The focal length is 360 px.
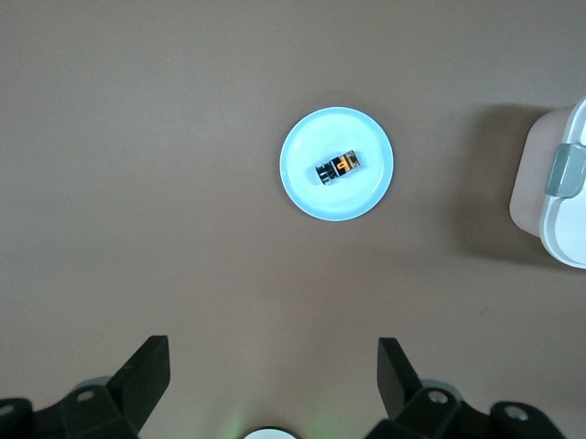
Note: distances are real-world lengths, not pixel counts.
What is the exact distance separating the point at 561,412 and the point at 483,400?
0.143 m

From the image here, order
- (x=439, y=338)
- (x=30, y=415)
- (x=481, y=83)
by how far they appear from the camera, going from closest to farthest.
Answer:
(x=30, y=415) → (x=481, y=83) → (x=439, y=338)

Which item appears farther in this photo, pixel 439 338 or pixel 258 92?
pixel 439 338

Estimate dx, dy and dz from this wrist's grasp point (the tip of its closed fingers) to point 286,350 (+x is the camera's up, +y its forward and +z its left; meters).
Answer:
(-0.180, 0.510, 0.008)

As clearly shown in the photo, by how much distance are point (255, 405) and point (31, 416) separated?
0.675 metres

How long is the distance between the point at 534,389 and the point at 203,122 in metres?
0.774

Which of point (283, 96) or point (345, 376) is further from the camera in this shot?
point (345, 376)

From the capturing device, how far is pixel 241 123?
1.967 ft

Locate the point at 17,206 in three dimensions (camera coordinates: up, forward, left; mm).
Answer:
(32, 652, 516)

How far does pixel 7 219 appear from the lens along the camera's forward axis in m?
0.658

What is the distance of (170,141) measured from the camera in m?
0.612

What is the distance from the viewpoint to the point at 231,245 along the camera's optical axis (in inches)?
25.25

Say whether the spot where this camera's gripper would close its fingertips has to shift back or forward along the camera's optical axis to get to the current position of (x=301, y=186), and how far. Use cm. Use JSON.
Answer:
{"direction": "forward", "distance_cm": 44.4}

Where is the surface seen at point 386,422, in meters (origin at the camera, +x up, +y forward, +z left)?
(-0.049, 0.087, -0.022)

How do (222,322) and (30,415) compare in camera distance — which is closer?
(30,415)

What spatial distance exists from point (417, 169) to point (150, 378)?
1.807ft

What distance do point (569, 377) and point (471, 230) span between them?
340 millimetres

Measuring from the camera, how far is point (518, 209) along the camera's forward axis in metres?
0.556

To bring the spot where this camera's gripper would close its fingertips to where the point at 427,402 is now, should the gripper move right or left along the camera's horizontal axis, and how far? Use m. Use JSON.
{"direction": "right", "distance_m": 0.048}

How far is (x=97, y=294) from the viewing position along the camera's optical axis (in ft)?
2.219

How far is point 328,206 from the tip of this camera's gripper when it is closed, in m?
0.462

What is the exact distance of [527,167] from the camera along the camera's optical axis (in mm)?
540

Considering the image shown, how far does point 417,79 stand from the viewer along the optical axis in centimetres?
56.8

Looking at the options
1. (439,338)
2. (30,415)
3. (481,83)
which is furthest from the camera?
(439,338)

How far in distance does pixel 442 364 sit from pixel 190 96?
66.1cm

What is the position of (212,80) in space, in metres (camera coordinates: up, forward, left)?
(0.239, 0.588, 0.138)

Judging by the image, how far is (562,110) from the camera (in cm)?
49.8
